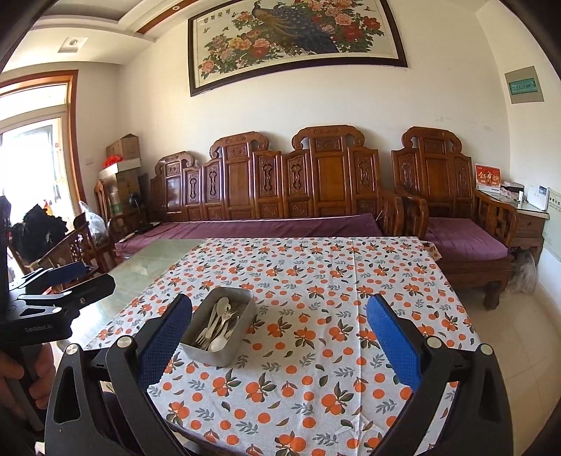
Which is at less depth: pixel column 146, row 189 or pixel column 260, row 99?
pixel column 260, row 99
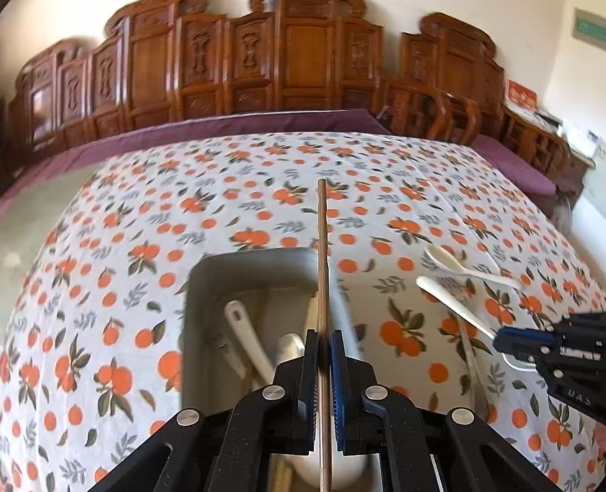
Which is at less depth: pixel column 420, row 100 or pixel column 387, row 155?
pixel column 387, row 155
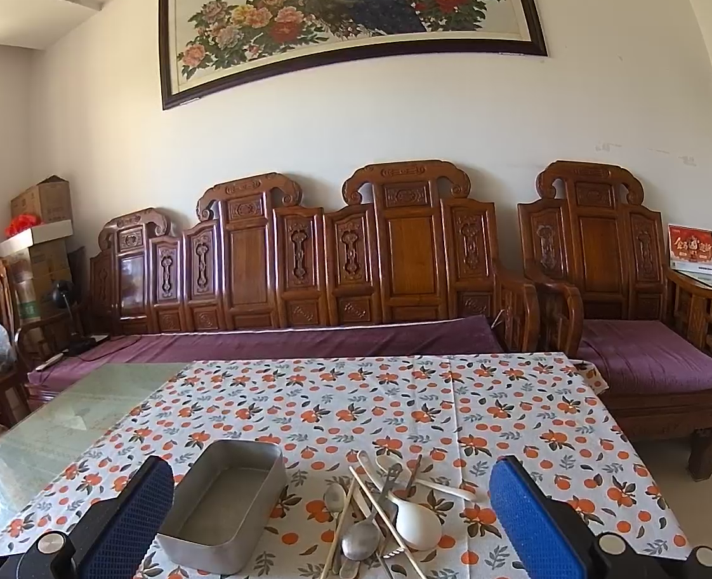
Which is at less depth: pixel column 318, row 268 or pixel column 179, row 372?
pixel column 179, row 372
